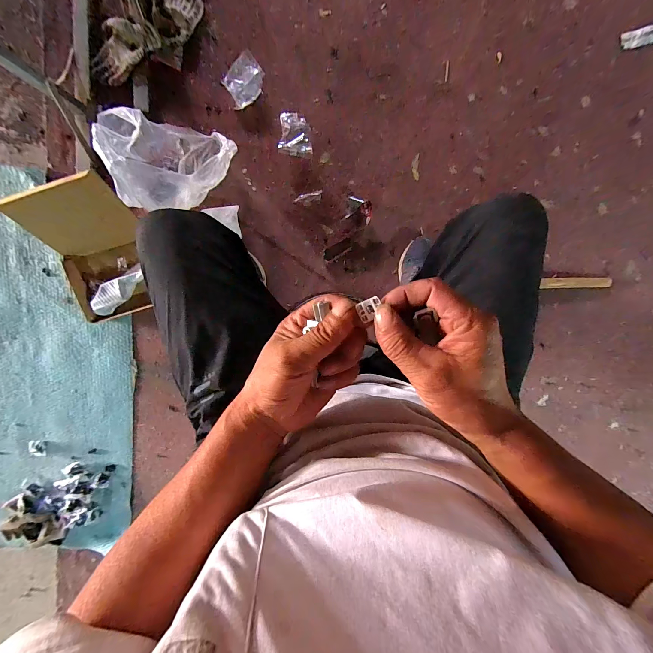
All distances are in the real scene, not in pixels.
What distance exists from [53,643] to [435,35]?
1.234 meters

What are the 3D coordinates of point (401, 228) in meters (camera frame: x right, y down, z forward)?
(0.221, -0.289, 0.877)

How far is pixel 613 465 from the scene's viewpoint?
1.013 m

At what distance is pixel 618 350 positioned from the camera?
3.156 feet

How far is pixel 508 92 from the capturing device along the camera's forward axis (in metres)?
0.830

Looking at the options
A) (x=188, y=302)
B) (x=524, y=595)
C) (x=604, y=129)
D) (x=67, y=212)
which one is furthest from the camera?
(x=604, y=129)

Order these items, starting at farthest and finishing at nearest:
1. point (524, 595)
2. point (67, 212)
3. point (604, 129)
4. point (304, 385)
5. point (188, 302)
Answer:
point (604, 129) → point (67, 212) → point (188, 302) → point (304, 385) → point (524, 595)

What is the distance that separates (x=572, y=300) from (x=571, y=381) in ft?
0.877

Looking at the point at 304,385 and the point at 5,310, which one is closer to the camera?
the point at 304,385

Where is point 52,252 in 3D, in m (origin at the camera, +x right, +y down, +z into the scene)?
(-0.783, -0.213, 0.857)

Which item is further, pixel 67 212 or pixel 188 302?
pixel 67 212

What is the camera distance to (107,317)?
0.891 m

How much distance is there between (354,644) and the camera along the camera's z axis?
0.151 metres

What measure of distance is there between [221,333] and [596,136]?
1197 millimetres

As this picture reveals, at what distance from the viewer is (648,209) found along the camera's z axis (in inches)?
35.99

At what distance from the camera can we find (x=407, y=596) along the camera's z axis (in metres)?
0.173

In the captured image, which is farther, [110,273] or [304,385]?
[110,273]

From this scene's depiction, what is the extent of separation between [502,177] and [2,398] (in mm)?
1674

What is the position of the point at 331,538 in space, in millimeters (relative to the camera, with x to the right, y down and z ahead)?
(3, 148, 210)

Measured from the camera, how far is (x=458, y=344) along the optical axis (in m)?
0.221

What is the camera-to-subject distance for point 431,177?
85.0cm

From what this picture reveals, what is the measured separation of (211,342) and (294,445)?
0.171 m

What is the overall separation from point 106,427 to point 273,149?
3.267 feet
